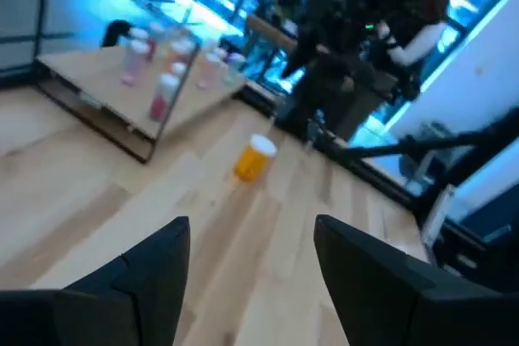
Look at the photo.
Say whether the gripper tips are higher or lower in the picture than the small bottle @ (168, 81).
lower
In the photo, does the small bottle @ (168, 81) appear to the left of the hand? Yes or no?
yes
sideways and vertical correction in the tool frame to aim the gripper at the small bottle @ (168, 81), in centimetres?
8.2 cm left, 3.4 cm up
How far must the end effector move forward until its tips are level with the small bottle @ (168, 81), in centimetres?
32.0 cm
